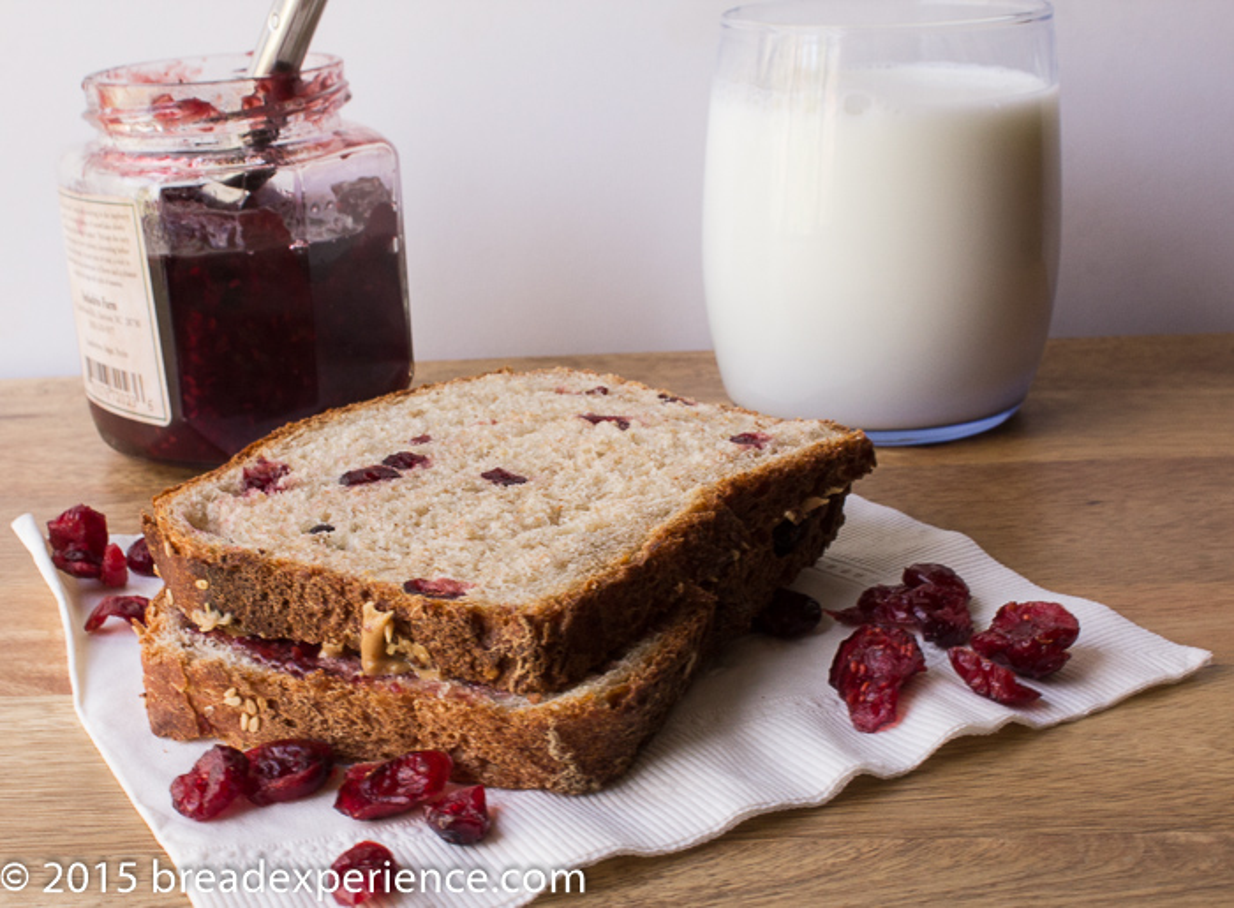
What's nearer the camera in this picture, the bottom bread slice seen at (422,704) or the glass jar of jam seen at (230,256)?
The bottom bread slice.
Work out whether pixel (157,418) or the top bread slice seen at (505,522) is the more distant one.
Pixel (157,418).
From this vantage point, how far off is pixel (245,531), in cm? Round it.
37 centimetres.
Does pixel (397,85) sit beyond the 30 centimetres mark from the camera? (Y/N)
Y.
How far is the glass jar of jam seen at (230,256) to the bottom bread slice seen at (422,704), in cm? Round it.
15 centimetres.
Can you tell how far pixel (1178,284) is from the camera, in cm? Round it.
59 centimetres.
